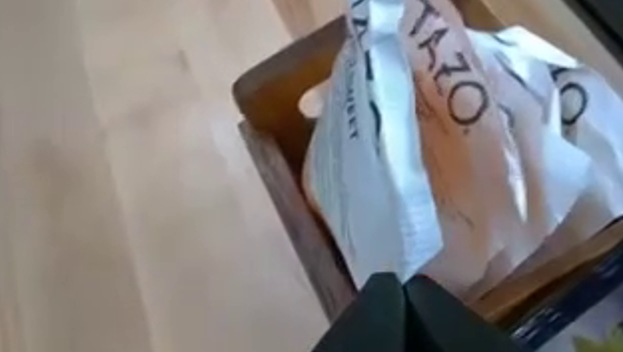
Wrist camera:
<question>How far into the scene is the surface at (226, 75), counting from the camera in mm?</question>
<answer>Depth: 268mm.</answer>
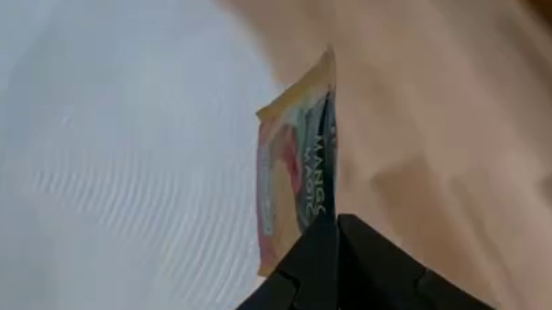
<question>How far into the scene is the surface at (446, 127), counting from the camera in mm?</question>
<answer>Depth: 274mm.</answer>
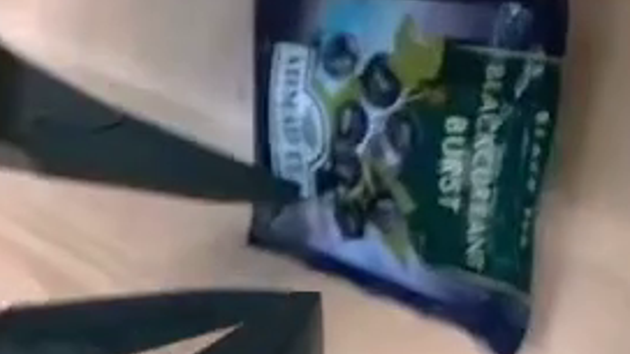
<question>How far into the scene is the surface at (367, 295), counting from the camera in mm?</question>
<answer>Depth: 156mm.</answer>
